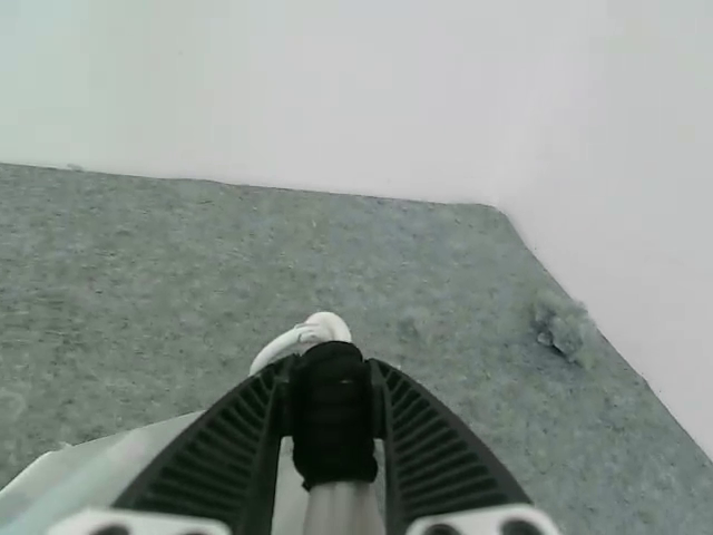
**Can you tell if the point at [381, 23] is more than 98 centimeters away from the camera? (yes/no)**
no

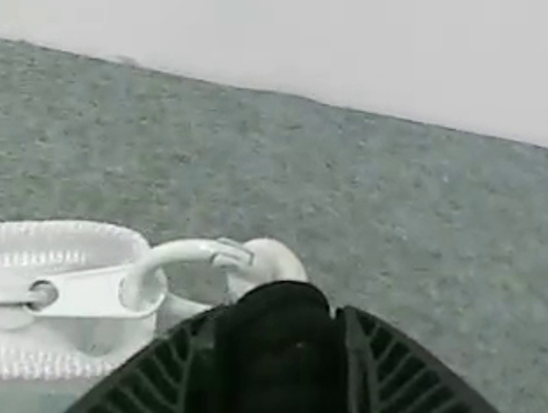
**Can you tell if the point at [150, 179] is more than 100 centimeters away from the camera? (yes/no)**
no

